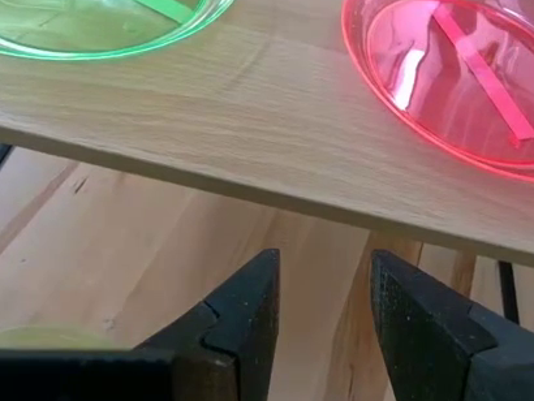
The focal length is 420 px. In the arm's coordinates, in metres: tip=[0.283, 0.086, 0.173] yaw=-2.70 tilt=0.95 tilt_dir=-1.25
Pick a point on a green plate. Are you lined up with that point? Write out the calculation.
Green plate: pixel (68, 3)
Going straight down, the gripper lands at: (303, 315)
Offset right in the image ~ -0.111 m
Offset up in the image ~ 0.137 m
Image right, in the arm's axes = (cos(yaw), sin(yaw)) = (cos(-2.70), sin(-2.70)) = (-0.904, -0.427)
Image up, in the arm's axes = (-sin(yaw), cos(yaw)) = (0.427, -0.904)
Move = offset right * image right + offset up * image up = -0.111 * (-0.904, -0.427) + 0.137 * (0.427, -0.904) = (0.159, -0.076) m
Target = tip + move = (0.283, 0.086) + (0.159, -0.076) = (0.442, 0.010) m
Distance to move = sqrt(0.159**2 + (-0.076)**2) = 0.176 m
Lined up (within 0.02 m)? 0.176 >= 0.02, so no
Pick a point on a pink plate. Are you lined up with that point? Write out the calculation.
Pink plate: pixel (491, 68)
Going straight down, the gripper lands at: (303, 315)
Offset right in the image ~ 0.104 m
Offset up in the image ~ 0.139 m
Image right, in the arm's axes = (cos(yaw), sin(yaw)) = (cos(-2.70), sin(-2.70)) = (-0.904, -0.427)
Image up, in the arm's axes = (-sin(yaw), cos(yaw)) = (0.427, -0.904)
Move = offset right * image right + offset up * image up = 0.104 * (-0.904, -0.427) + 0.139 * (0.427, -0.904) = (-0.035, -0.170) m
Target = tip + move = (0.283, 0.086) + (-0.035, -0.170) = (0.248, -0.084) m
Distance to move = sqrt((-0.035)**2 + (-0.170)**2) = 0.174 m
Lined up (within 0.02 m)? 0.174 >= 0.02, so no
